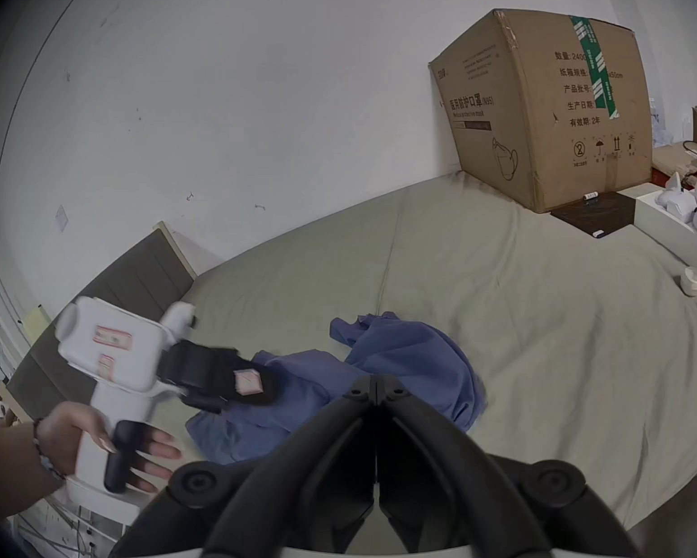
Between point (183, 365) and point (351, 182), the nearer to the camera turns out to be point (183, 365).
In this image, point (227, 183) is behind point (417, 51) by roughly 33.9 cm.
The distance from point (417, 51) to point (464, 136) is 43.1 cm.
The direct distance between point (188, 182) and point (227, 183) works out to 23.4 cm.
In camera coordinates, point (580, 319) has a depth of 25.2 cm.
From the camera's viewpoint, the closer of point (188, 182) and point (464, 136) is point (464, 136).
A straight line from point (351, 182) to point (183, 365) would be 103.2 cm long.
